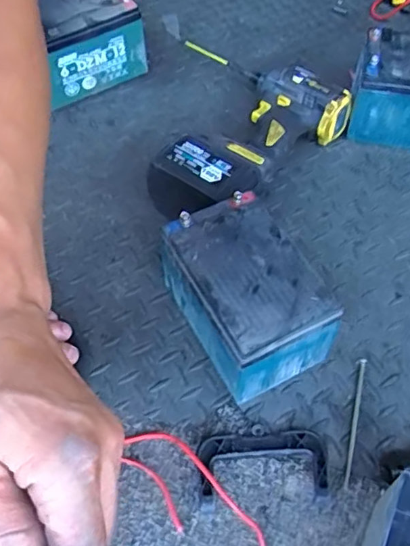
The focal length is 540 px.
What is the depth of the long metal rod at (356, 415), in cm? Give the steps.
Opposite edges: (362, 358), (344, 489)
Physical span ≈ 12.2 cm
Span in pixels = √((362 - 344)² + (489 - 358)²) = 132 px
Distance from the camera = focal length × physical span / span in pixels = 540 × 12.2 / 132 = 49.9 cm
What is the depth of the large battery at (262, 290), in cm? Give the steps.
Opposite edges: (182, 213), (285, 382)
Physical span ≈ 18.8 cm
Span in pixels = √((285 - 182)² + (382 - 213)²) = 198 px
Distance from the camera = focal length × physical span / span in pixels = 540 × 18.8 / 198 = 51.3 cm
